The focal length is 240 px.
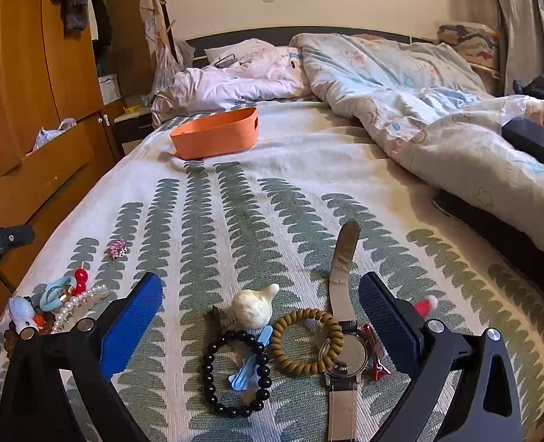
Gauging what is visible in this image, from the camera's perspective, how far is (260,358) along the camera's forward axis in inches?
6.07

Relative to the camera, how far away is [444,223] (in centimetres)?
27.2

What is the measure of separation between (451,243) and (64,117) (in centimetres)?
164.4

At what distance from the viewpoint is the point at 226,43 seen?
131.1 centimetres

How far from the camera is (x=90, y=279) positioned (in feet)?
0.792

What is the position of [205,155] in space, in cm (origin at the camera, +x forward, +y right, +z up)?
(50.2, -14.5, 14.2)

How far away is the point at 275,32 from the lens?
129.8 centimetres

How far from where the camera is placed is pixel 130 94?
149.7 cm

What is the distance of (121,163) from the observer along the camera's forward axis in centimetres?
56.8

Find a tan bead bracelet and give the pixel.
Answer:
[287, 355]

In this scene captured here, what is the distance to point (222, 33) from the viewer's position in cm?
127.5

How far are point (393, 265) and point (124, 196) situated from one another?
0.442m

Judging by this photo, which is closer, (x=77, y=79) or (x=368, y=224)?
(x=368, y=224)

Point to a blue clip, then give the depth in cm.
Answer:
(250, 363), 15.7 cm

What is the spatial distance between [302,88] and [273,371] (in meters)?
1.021

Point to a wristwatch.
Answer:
(344,359)

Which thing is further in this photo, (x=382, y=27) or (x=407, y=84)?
(x=382, y=27)

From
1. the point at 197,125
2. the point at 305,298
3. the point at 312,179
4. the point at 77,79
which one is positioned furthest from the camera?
the point at 77,79

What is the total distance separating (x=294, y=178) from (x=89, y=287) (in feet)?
1.124

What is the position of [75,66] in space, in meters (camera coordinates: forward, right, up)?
(0.870, -1.170, 0.908)

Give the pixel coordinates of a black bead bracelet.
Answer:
[211,375]
